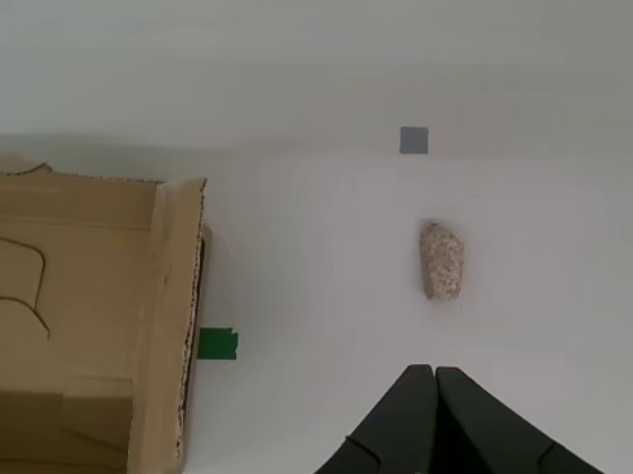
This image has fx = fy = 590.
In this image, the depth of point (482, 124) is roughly 21 in.
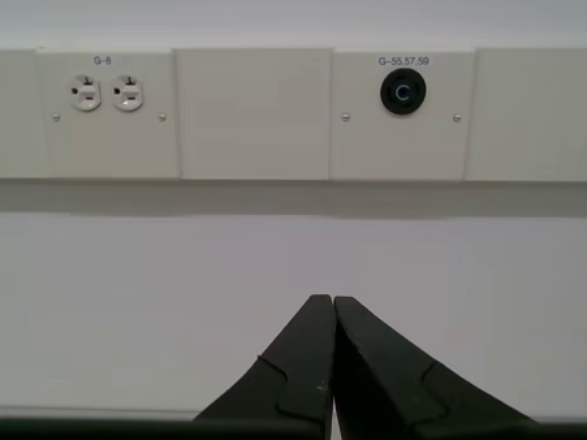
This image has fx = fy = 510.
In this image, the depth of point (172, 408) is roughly 24 in.
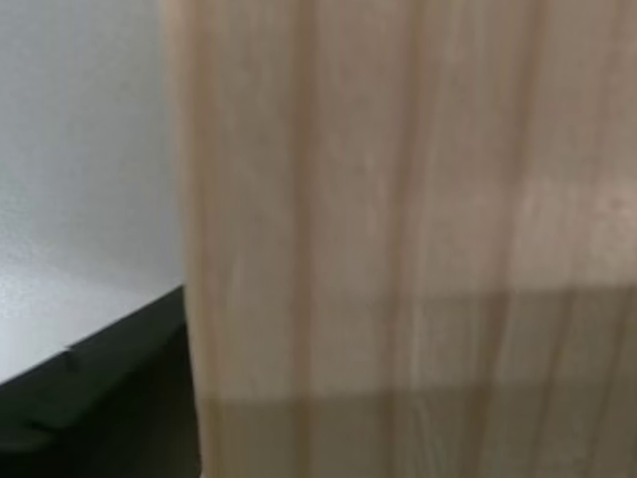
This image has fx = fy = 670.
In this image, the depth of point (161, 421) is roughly 3 in.
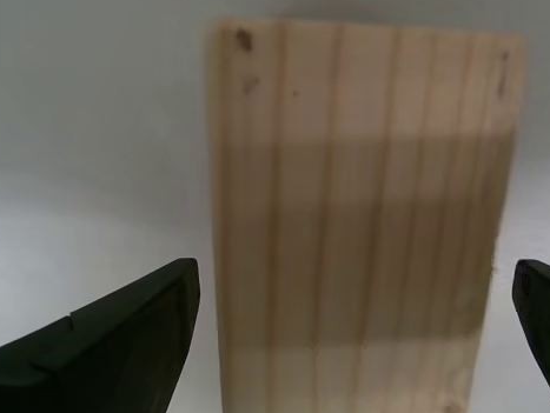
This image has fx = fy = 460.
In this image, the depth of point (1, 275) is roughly 5 in.
